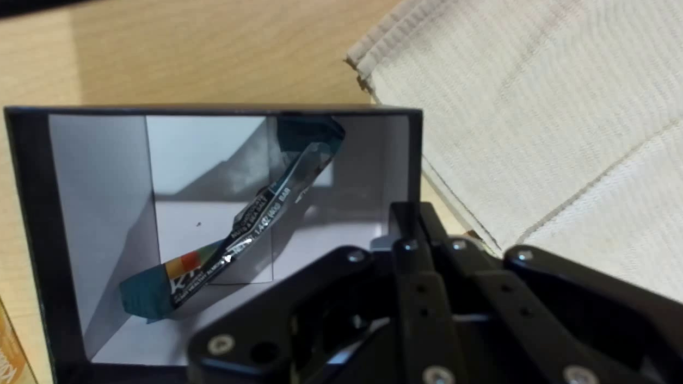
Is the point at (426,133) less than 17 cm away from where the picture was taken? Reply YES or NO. NO
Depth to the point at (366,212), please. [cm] I'd say 26.8 cm.
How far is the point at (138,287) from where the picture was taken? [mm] It's 200 mm away.
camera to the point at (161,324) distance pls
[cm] It's about 21.0 cm away.
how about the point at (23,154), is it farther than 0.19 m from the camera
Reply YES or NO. NO
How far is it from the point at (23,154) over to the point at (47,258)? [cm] They're about 4.2 cm apart.
